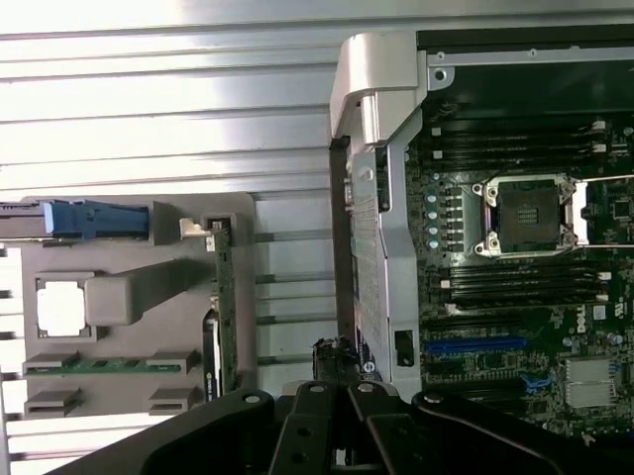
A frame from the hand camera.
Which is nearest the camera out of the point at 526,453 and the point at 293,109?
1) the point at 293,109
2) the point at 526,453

2) the point at 526,453

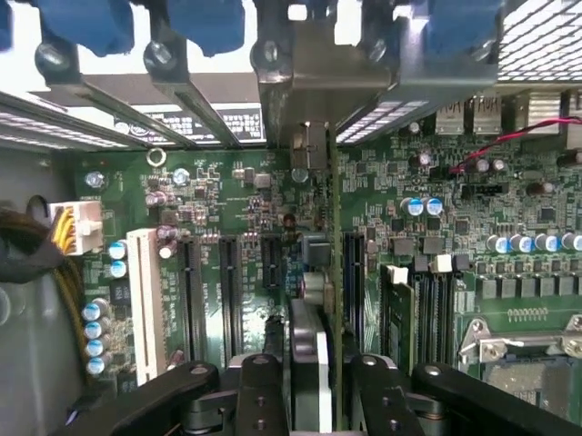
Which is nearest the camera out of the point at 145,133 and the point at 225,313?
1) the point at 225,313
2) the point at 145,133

2) the point at 145,133

